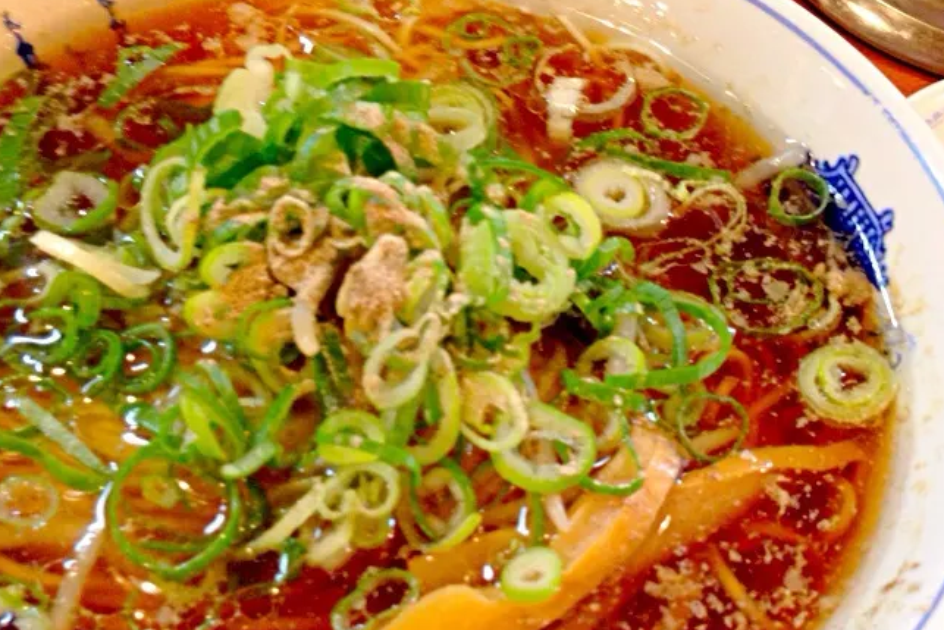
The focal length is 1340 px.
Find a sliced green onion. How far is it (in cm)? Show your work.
Position in the image: (163, 539)
Edge pixels: (104, 513), (231, 545)
Size in pixels = sqrt((231 - 104)^2 + (545 - 513)^2) = 131 px
Real size: about 2.3 cm
Distance from the camera = focal length * real size / size in pixels = 1340 * 2.3 / 131 = 23.5 cm
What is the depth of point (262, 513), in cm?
23.9
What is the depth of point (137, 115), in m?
0.294
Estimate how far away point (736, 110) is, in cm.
31.4
